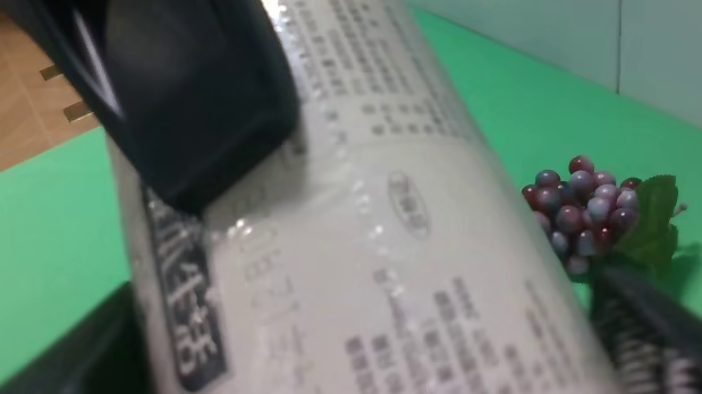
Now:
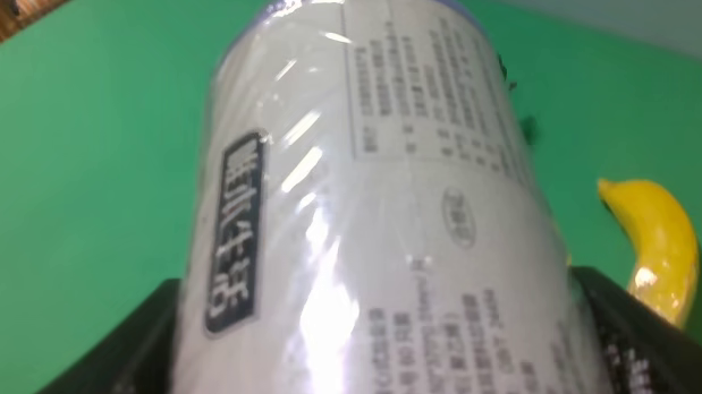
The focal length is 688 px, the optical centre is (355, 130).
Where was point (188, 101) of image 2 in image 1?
hidden
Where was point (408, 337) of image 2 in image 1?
moved
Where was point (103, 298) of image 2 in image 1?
hidden
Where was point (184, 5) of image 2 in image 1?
hidden
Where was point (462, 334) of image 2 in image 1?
moved
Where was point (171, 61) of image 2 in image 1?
hidden
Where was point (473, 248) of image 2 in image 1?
moved
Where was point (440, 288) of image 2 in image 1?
moved
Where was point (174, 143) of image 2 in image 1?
hidden
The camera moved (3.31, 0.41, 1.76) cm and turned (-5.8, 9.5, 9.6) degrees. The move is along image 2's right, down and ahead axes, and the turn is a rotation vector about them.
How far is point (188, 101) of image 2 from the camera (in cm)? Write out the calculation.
Match in image 1: hidden, so can't triangulate
Depth by eye ≈ 62.7 cm
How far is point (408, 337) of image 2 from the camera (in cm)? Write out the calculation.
Match in image 1: it moved, so can't triangulate
Depth by eye ≈ 9.3 cm
